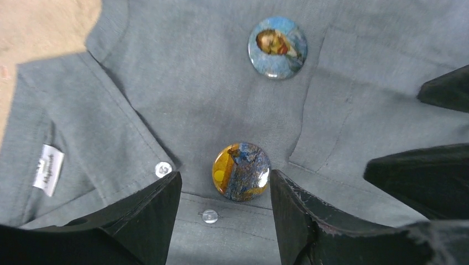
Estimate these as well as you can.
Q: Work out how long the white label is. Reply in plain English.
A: In real life, the white label is about 3.2cm long.
